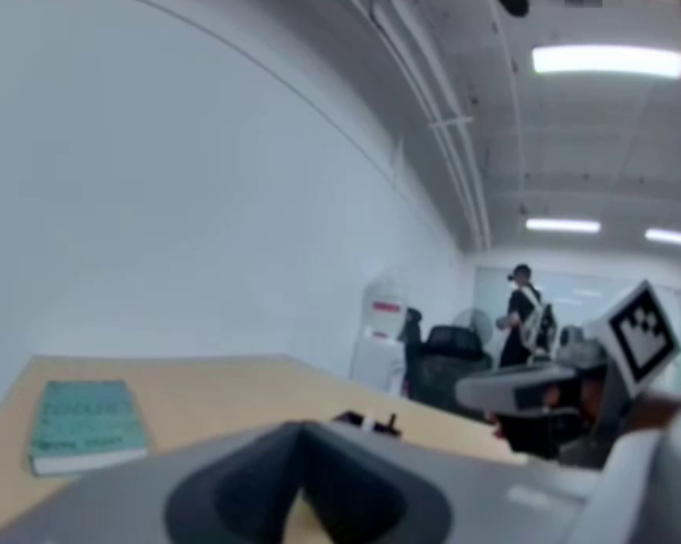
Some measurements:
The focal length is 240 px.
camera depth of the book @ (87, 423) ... 0.18 meters.
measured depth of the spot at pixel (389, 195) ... 1.96 meters.
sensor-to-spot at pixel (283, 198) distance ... 1.07 meters.
